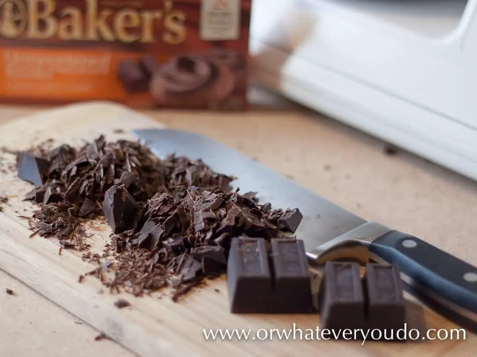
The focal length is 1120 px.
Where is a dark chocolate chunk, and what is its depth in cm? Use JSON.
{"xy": [384, 297], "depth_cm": 44.8}
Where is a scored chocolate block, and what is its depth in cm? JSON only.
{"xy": [268, 277], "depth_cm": 45.4}
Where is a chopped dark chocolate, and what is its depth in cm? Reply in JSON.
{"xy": [145, 213], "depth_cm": 50.9}
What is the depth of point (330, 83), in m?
0.626
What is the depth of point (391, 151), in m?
0.636
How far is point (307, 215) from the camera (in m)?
0.521
